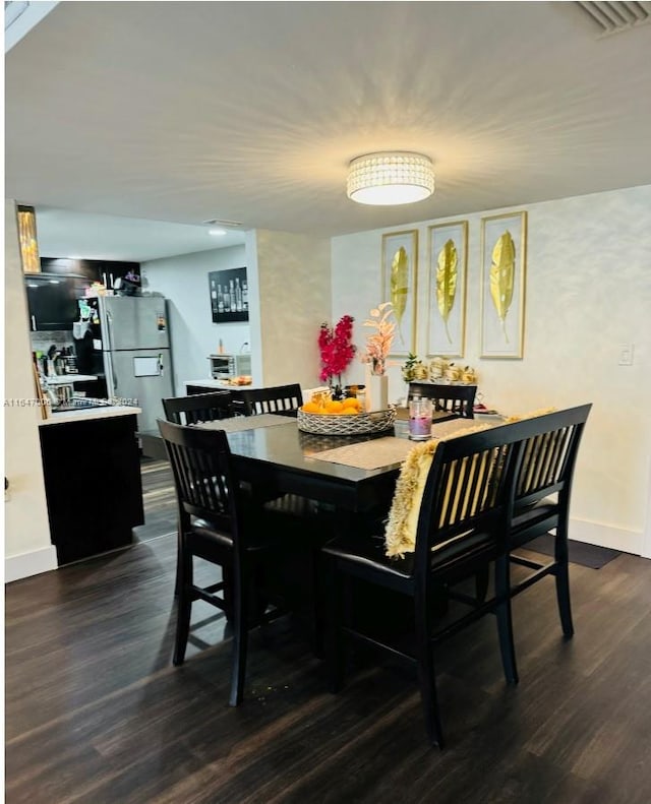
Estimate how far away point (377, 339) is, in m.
2.54
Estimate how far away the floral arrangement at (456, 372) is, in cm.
399.8
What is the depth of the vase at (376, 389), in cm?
259.4
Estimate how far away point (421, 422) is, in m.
2.41
